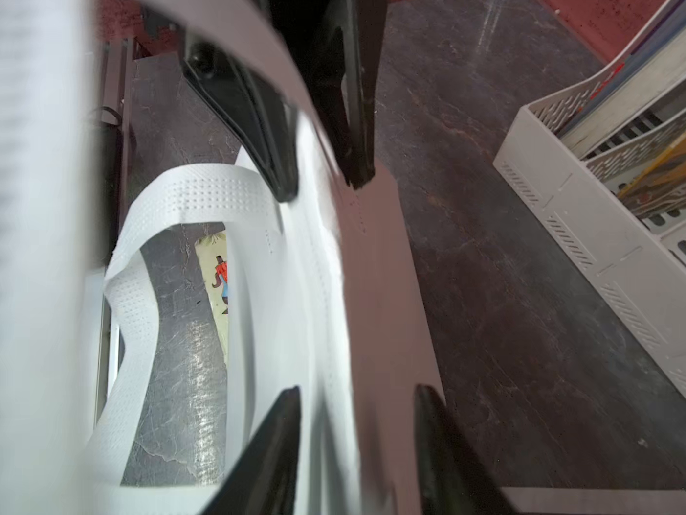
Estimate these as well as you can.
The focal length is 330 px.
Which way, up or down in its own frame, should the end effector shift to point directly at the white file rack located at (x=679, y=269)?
down
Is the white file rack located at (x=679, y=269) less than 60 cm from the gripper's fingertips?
yep
